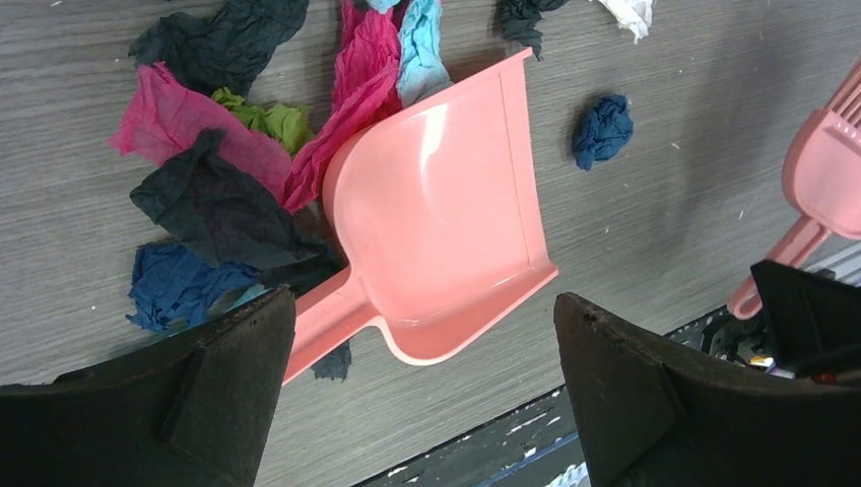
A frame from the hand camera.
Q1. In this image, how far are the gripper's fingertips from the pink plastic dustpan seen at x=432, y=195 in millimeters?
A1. 96 mm

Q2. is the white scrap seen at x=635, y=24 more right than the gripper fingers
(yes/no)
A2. yes

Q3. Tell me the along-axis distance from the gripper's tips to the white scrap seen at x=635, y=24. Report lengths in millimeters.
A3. 162 mm

